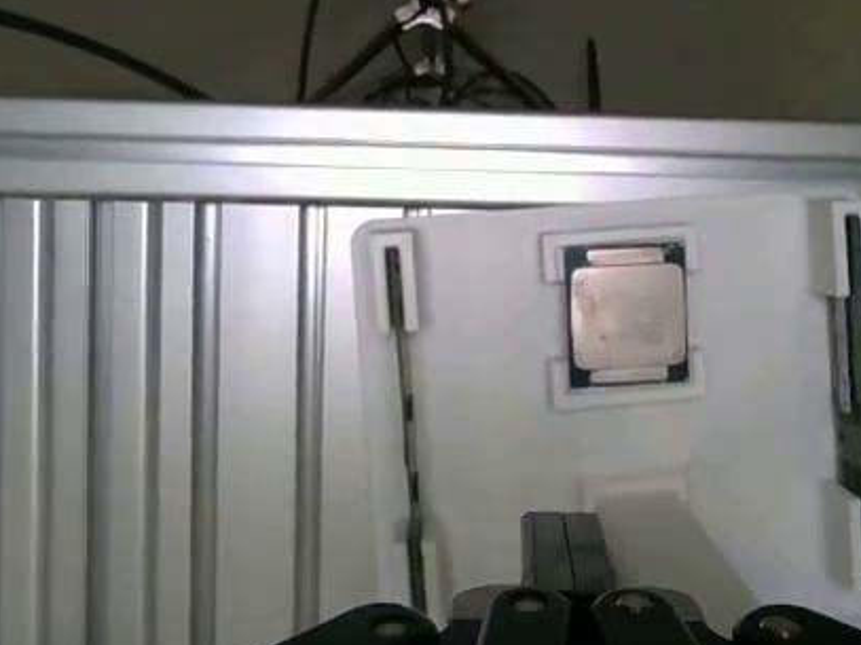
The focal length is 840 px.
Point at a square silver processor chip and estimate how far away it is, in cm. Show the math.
Location: (627, 290)
Edges: (624, 246), (629, 384)
Apparent span = sqrt((629 - 624)^2 + (384 - 246)^2) = 138 px
Real span ≈ 5.0 cm
Depth = focal length * real span / apparent span = 840 * 5.0 / 138 = 30.4 cm
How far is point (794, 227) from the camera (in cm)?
31.7
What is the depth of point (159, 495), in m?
0.31
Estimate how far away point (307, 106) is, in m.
0.32
